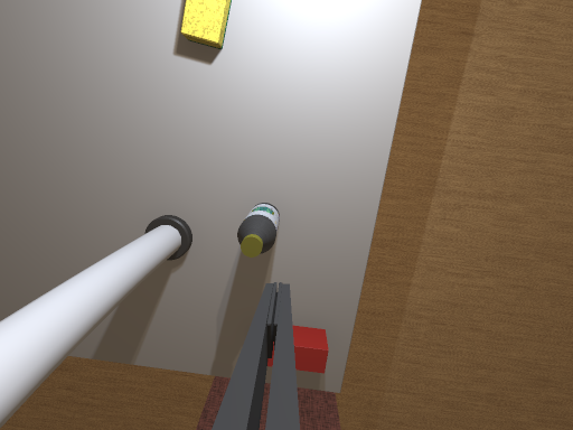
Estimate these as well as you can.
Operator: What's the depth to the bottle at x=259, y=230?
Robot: 430 mm
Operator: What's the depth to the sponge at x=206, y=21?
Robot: 477 mm
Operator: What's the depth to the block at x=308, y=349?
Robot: 566 mm
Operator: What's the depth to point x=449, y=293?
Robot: 1591 mm
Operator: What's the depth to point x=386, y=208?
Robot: 1499 mm
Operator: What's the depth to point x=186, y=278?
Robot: 615 mm
